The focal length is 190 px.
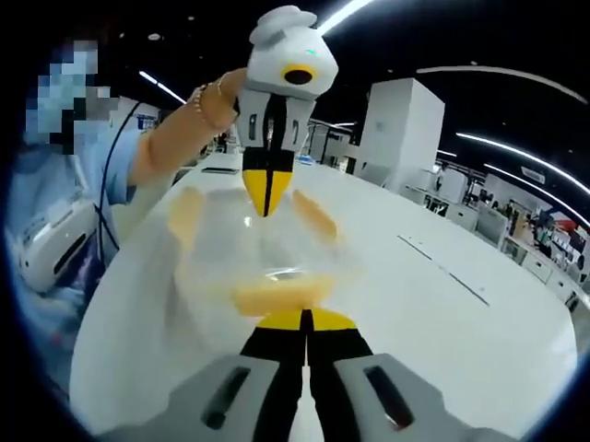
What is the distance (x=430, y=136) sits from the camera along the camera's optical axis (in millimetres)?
2550

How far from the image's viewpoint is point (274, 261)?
0.264 meters

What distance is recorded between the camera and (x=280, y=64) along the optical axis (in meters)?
0.109

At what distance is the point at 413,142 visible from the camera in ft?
8.122

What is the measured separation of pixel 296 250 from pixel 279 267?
0.055 m

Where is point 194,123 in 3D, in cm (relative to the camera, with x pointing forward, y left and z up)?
(21.9, 16.0, 14.5)

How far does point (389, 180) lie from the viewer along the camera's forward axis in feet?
8.669

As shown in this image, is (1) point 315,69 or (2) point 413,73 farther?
(2) point 413,73

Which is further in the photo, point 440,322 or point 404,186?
point 404,186

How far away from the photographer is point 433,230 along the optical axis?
556mm

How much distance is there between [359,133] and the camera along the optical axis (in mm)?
3601

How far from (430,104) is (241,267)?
143.82 inches

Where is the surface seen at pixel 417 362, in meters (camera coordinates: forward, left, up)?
(0.129, -0.107, -0.133)

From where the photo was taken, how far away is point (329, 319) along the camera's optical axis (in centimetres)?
9.0

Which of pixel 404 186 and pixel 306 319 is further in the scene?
pixel 404 186

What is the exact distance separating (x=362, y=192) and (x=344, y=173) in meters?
0.753

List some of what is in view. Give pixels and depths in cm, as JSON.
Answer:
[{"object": "box", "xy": [258, 244], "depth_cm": 29.1}]

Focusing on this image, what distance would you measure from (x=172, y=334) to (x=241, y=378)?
121mm
